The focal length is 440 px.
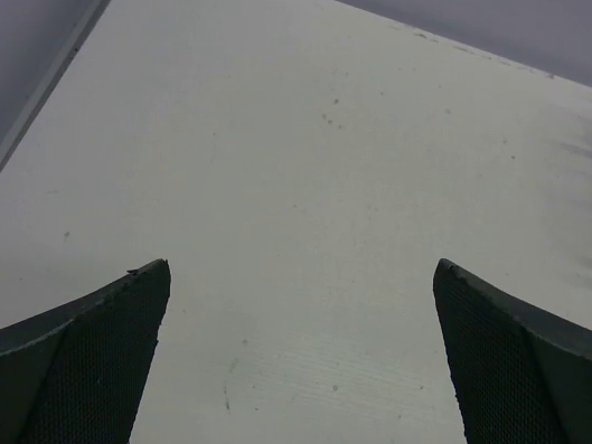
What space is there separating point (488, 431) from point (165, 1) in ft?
2.064

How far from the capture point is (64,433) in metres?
0.092

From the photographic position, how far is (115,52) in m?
0.527

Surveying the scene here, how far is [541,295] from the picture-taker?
19.42 inches

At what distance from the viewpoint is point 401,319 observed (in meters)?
0.444

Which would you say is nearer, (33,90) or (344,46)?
(33,90)

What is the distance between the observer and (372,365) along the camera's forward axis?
0.416m

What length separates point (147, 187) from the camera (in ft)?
1.491

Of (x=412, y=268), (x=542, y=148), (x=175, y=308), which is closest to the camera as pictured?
(x=175, y=308)

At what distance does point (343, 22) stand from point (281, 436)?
0.554m

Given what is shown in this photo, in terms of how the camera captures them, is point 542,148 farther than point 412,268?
Yes

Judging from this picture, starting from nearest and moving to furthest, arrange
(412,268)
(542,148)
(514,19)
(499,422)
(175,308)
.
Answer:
(499,422) → (175,308) → (412,268) → (542,148) → (514,19)

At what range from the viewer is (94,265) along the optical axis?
0.408 meters

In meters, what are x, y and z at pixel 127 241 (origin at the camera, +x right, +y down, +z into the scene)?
(-0.161, 0.018, 0.424)

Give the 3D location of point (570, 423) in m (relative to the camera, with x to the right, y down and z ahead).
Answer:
(0.045, 0.033, 0.069)

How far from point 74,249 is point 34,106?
0.181 meters

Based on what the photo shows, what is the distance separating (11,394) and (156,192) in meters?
0.392

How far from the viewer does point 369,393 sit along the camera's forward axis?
403mm

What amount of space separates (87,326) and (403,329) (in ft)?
1.252

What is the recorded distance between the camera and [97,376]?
106 millimetres

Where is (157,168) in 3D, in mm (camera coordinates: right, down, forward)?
(-145, -56, 466)

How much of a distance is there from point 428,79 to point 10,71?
52.0 cm

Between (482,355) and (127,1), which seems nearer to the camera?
(482,355)
